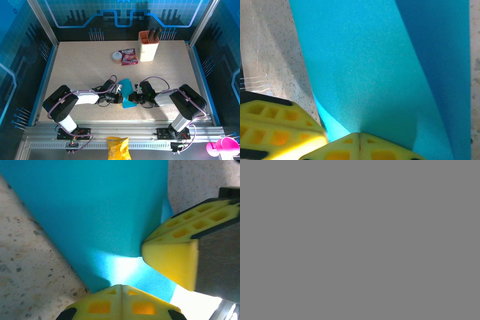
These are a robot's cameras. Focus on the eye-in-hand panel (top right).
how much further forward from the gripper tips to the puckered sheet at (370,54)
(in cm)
1.4 cm
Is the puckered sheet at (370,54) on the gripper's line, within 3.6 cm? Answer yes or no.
no
